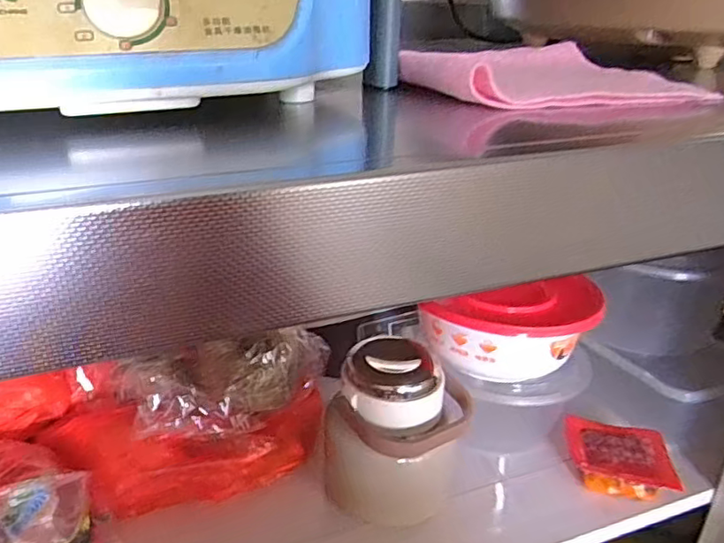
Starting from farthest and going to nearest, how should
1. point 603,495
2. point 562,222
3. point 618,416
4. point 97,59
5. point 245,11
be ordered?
1. point 562,222
2. point 618,416
3. point 603,495
4. point 245,11
5. point 97,59

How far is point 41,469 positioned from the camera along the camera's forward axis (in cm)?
45.1

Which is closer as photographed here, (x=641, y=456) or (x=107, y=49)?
(x=107, y=49)

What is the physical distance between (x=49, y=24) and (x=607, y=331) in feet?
1.93

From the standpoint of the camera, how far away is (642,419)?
628 millimetres

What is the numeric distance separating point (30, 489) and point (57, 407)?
129 mm

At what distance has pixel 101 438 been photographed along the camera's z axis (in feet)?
1.70

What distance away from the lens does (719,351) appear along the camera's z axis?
0.67 metres

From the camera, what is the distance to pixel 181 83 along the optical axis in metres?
0.24

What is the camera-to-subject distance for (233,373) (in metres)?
0.49

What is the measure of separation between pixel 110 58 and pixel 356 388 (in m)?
0.32

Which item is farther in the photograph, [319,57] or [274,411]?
[274,411]

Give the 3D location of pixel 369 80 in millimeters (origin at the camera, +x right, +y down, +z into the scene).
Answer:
(4, -119, 365)

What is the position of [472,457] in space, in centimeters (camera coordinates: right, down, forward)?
(10.2, 17.6, 57.4)

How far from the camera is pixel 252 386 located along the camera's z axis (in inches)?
19.42

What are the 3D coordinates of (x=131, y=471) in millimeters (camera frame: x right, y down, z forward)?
(-196, 169, 480)

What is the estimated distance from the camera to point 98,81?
0.23 metres

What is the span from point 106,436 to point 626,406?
517 mm

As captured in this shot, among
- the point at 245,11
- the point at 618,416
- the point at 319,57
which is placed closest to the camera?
the point at 245,11

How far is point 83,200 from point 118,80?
10.2 centimetres

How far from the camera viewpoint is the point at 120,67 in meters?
0.23

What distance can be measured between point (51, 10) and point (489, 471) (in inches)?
20.34

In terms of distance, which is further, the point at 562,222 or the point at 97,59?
the point at 562,222
